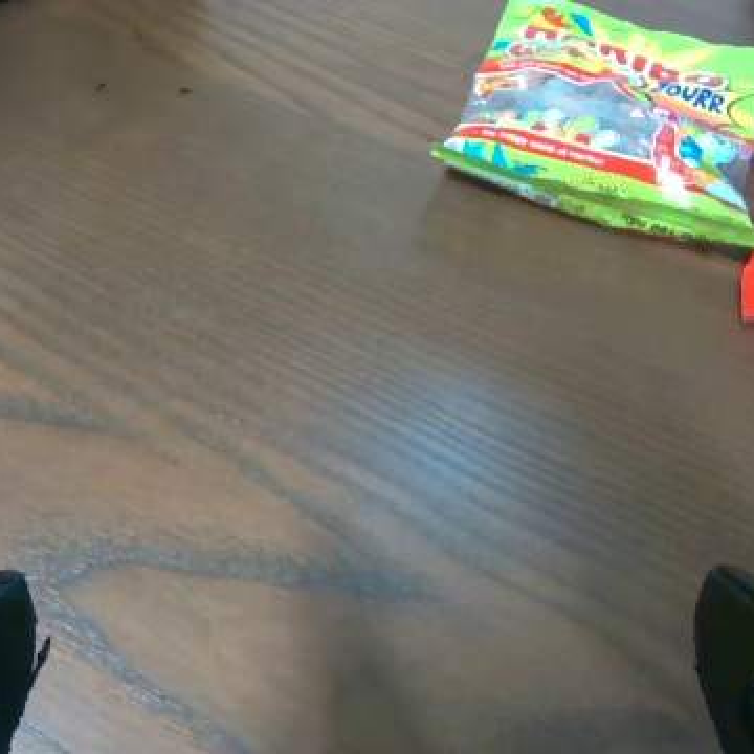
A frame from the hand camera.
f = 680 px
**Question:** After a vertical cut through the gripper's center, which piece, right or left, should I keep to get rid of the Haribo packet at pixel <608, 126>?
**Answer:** left

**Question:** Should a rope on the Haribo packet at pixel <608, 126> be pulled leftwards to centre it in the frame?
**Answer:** yes

